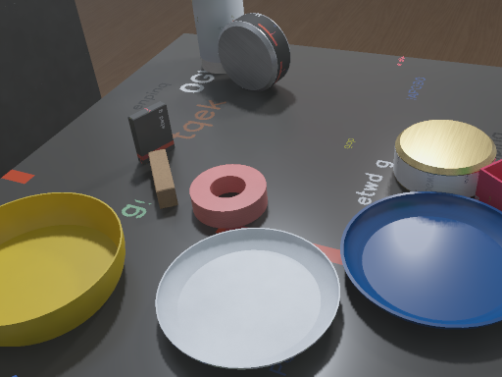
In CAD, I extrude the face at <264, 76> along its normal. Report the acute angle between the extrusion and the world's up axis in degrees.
90
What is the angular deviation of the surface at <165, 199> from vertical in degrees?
0
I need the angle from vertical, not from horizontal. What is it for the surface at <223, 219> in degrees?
0
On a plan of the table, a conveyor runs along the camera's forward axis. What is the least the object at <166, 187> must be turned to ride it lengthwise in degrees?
10
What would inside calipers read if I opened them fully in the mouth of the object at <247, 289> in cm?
13.1
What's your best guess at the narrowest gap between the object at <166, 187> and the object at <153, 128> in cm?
1.2
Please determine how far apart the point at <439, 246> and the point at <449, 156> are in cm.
8.5
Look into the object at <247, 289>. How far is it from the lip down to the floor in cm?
1.2
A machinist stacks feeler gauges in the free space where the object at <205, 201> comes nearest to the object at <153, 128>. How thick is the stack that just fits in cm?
7.8
